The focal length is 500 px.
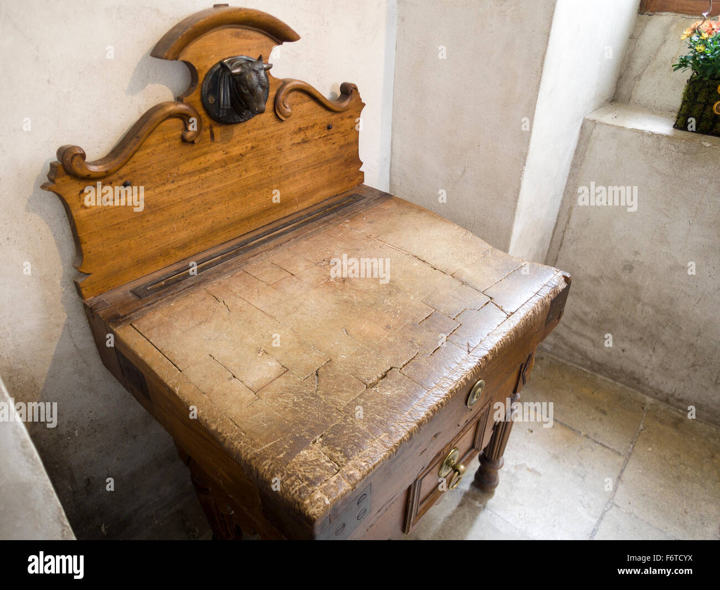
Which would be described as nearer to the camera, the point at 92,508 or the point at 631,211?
the point at 92,508

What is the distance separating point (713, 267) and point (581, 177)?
70 centimetres

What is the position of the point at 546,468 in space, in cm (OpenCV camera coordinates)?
(87, 81, 232)

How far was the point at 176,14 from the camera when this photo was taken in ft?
4.65

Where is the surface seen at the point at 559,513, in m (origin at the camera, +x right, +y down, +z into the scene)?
(0.85, 0.93, 2.13)

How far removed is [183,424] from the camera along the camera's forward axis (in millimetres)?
1255

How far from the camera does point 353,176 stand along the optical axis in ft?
7.13

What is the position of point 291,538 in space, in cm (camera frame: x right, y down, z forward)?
(-15, 52, 106)

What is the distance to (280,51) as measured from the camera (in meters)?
1.73

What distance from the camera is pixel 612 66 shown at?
2.38m

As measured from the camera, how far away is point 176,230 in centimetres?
160

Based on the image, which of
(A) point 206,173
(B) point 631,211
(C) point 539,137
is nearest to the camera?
(A) point 206,173

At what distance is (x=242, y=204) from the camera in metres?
1.76

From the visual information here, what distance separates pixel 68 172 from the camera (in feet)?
4.20

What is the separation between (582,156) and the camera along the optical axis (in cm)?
239

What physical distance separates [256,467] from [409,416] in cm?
36

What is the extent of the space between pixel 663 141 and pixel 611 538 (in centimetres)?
169

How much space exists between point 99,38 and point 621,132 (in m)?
2.09

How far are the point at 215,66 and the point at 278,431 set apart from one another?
1.09 m

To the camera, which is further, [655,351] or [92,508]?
[655,351]

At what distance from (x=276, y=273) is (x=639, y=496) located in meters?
1.88
